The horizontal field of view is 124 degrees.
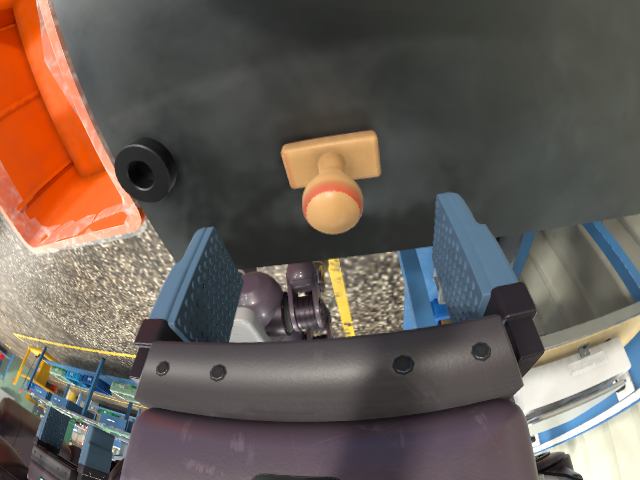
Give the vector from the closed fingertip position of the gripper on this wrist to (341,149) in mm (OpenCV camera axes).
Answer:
(10, -58, 47)

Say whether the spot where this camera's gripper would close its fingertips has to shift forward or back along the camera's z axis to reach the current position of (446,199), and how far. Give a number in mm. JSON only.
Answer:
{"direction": "back", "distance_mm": 24}

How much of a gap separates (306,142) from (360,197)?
2.52 inches

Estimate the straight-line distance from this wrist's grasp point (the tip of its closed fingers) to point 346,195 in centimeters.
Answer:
2.5

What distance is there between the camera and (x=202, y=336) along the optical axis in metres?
0.103

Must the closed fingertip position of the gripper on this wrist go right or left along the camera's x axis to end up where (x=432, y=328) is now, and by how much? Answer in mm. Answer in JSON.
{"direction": "right", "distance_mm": 22}

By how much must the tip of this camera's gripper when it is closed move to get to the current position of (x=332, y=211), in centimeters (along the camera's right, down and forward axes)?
(0.2, -1.5, 0.7)

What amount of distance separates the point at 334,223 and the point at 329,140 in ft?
0.218

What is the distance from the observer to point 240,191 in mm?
220

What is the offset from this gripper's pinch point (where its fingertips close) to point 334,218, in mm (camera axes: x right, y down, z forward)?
(3, -11, 8)

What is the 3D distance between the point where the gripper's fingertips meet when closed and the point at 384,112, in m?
0.103

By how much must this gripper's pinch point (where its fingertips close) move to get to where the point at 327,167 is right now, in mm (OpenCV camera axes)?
(1, -43, 37)

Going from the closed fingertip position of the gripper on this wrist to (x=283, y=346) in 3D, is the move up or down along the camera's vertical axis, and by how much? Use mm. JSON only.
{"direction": "down", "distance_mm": 24}

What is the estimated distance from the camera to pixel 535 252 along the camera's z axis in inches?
42.83

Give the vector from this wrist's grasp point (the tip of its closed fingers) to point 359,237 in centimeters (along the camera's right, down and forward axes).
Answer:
(3.0, -0.3, 11.7)

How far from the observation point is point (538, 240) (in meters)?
1.053

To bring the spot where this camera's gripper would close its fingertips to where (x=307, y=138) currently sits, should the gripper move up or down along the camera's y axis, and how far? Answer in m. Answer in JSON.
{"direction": "up", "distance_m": 0.069}

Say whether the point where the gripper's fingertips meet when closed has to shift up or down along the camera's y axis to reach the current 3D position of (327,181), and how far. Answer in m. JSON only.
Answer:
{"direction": "up", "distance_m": 0.029}

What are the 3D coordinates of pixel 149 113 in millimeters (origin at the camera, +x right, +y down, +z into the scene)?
(-122, -91, 175)
